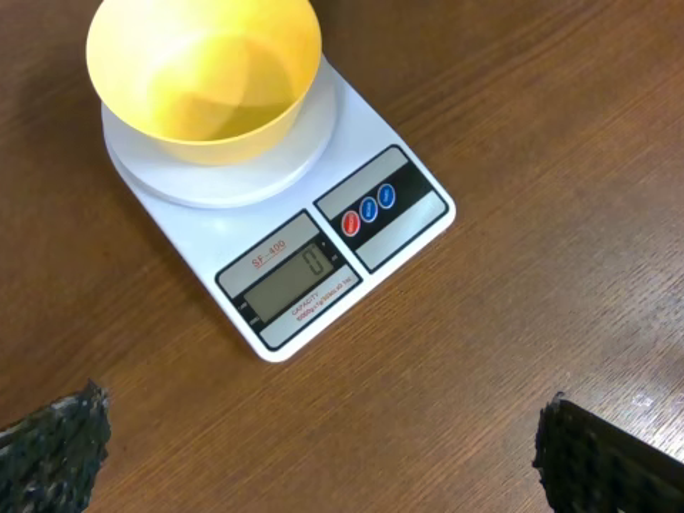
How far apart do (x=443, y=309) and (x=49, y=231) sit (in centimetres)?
25.4

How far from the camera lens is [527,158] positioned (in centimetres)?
32.5

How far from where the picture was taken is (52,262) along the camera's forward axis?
0.921ft

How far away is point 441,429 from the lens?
269 millimetres

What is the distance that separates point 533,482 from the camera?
0.866 ft

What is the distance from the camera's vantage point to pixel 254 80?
0.918ft

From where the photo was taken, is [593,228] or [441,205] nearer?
[441,205]

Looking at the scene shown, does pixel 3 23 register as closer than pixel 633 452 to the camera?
No

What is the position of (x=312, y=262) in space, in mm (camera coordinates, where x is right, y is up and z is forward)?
(-17, -4, 273)

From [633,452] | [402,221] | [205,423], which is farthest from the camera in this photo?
[402,221]

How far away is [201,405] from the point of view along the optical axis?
0.862ft

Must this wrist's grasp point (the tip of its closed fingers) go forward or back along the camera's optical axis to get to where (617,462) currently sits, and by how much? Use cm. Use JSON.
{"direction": "back", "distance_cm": 2.1}

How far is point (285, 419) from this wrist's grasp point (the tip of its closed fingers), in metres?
0.181

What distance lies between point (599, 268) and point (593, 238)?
0.068ft

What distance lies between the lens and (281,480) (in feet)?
0.835

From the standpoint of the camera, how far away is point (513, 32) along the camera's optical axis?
358 mm

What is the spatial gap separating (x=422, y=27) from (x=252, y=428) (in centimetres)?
30.9

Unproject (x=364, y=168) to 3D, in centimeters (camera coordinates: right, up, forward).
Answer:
(1.4, 5.5, 29.0)

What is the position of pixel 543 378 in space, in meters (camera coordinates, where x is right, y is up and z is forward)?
(0.122, -0.074, 0.282)

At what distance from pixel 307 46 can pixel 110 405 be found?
230 mm

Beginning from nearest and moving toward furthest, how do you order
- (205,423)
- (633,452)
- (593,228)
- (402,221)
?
1. (633,452)
2. (205,423)
3. (402,221)
4. (593,228)

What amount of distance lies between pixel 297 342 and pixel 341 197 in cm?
9.1

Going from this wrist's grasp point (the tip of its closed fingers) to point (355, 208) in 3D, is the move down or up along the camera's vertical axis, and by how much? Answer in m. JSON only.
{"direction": "up", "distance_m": 0.063}

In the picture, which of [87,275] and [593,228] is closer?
[87,275]

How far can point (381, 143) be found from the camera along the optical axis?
11.65 inches

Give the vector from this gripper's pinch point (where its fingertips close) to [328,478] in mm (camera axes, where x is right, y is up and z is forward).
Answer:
(-4, -90, 161)

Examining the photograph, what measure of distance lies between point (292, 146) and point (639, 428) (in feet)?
0.873
